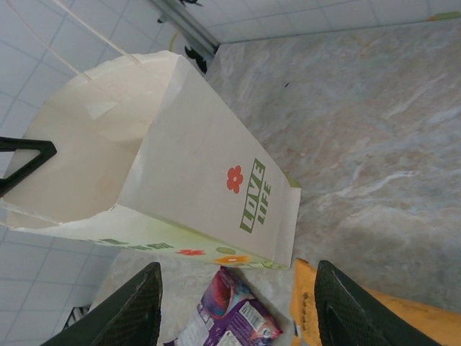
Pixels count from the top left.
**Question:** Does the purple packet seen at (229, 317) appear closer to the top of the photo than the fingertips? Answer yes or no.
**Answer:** No.

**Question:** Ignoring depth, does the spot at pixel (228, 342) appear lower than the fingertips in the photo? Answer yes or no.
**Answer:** Yes.

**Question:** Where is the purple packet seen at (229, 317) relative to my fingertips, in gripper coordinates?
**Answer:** Left by 0.9 centimetres / down by 25.3 centimetres / forward by 17.4 centimetres.

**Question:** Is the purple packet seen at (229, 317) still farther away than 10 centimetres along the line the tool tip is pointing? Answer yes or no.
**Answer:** Yes.

